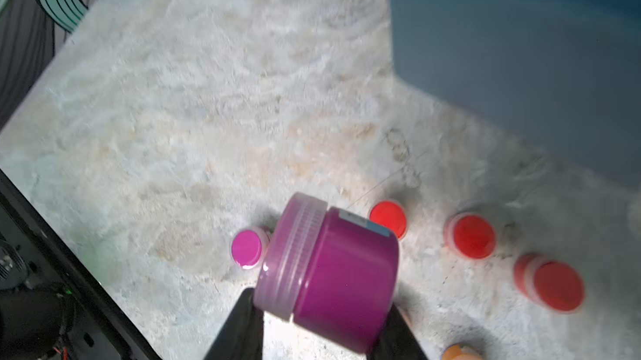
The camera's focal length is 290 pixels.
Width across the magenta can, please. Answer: approx. 3 cm
